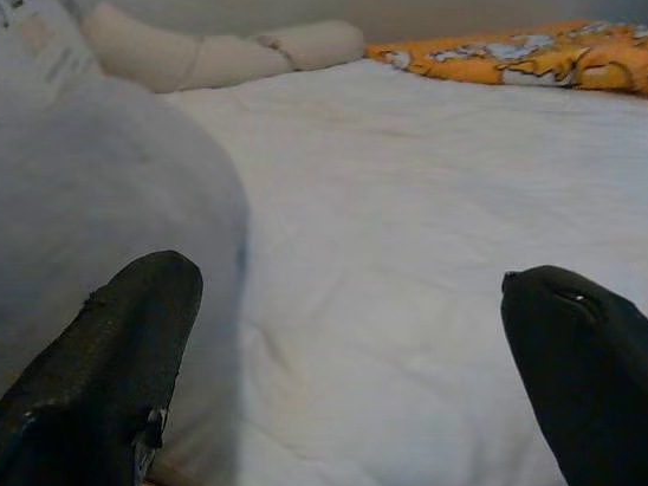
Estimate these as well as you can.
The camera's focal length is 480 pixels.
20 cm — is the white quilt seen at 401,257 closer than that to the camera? Nope.
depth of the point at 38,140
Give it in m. 0.302 m.
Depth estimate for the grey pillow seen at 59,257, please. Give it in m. 0.263 m.
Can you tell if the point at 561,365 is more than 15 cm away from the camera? Nope.
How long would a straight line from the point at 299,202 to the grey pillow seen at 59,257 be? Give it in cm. 41.4 cm.
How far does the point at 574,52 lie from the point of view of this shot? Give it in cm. 102.1 cm.
